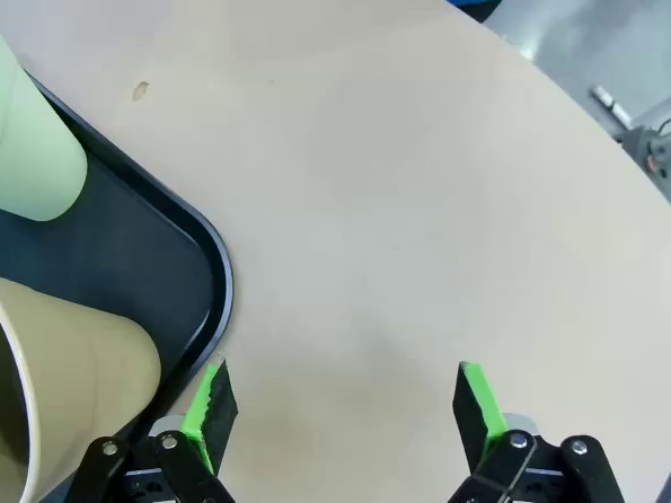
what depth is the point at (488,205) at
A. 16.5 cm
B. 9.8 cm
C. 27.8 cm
C. 27.8 cm
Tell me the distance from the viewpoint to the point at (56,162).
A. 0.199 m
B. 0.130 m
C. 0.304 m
A. 0.199 m
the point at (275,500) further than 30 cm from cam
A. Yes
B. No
B. No
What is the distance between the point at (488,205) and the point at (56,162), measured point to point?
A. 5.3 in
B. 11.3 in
B. 11.3 in
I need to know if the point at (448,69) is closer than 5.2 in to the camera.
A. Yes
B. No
B. No
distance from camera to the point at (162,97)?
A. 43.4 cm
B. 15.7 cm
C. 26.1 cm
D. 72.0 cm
C. 26.1 cm
